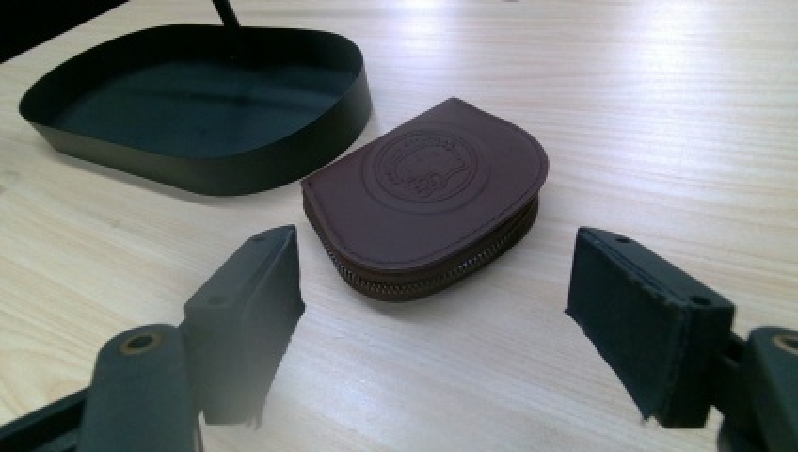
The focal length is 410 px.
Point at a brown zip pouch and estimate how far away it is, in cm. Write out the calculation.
Location: (422, 204)
Edges: (332, 257), (538, 142)
Size in the image = √((538 - 332)² + (257 - 142)²) = 236 px
True size ≈ 10.8 cm
Depth = focal length × true size / size in the image = 410 × 10.8 / 236 = 18.8 cm
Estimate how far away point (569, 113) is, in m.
0.25
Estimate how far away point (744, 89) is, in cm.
23.7
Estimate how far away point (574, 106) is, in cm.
25.1
